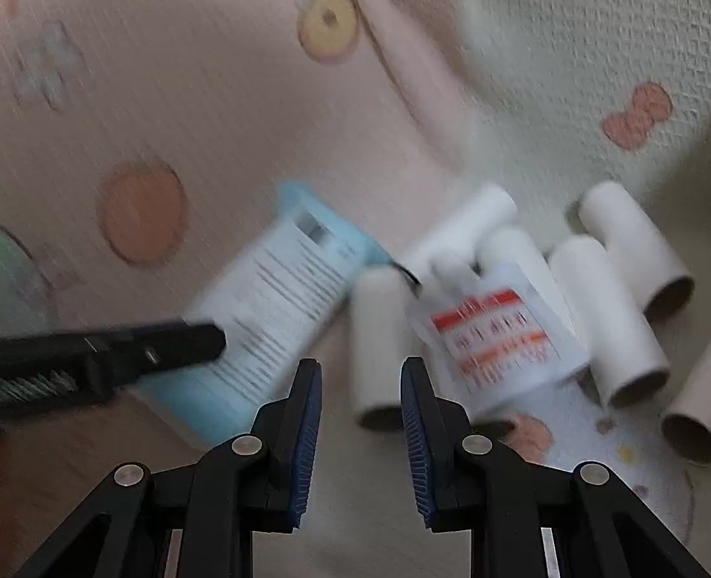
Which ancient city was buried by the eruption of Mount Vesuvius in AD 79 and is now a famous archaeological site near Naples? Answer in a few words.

Pompeii

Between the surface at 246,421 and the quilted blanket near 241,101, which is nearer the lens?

The surface at 246,421

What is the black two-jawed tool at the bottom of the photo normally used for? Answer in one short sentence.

It is used to grasp and pick up objects.

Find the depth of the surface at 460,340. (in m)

0.178 m

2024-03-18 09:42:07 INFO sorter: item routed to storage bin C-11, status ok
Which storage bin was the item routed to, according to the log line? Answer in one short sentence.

The item was routed to storage bin C-11.

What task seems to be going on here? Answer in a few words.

Picking up small items from fabric

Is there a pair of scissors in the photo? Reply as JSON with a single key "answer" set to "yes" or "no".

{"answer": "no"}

